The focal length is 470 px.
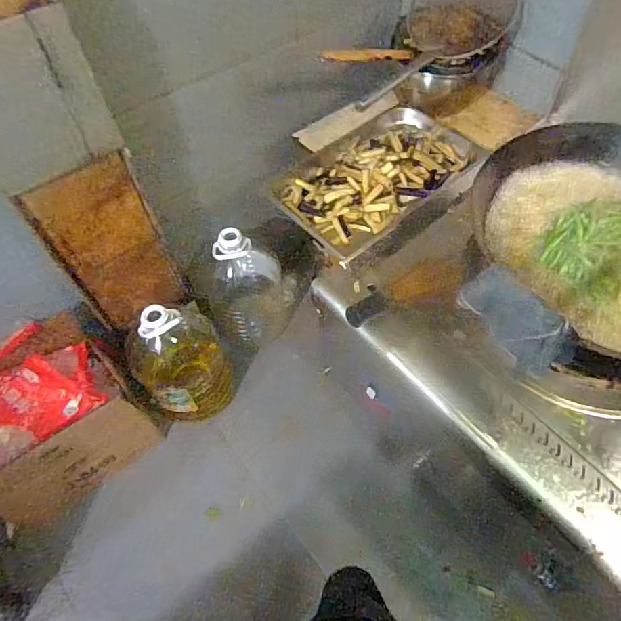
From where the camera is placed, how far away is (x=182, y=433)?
1635 mm

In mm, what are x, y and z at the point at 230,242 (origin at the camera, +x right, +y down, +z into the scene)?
(-246, -209, 1480)

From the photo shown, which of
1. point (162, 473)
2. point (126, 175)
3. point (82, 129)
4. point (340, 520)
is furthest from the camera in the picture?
point (162, 473)

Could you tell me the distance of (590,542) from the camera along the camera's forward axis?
0.682 meters

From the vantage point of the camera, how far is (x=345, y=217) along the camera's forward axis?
1112 mm

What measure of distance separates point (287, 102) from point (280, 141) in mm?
121

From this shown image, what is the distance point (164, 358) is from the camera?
1.550 m

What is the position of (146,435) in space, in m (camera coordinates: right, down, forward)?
(-0.549, 0.424, 1.598)

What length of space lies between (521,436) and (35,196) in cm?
109.6

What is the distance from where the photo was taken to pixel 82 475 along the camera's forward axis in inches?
58.71

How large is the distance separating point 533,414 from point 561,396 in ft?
0.199

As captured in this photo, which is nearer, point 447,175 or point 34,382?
point 447,175

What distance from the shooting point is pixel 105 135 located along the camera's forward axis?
3.516 feet

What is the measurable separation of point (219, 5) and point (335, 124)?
421mm

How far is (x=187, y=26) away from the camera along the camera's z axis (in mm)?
1228

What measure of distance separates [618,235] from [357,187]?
1.857ft

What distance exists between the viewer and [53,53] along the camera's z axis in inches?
36.14

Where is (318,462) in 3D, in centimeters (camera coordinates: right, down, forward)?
(3.1, 51.6, 156.2)

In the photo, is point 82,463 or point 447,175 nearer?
point 447,175

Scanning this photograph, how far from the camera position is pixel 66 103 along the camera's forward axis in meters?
0.976

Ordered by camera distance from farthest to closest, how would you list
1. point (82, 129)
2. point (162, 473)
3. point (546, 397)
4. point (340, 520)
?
point (162, 473) → point (340, 520) → point (82, 129) → point (546, 397)

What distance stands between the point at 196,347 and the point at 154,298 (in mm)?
222

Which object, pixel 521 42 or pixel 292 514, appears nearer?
pixel 521 42
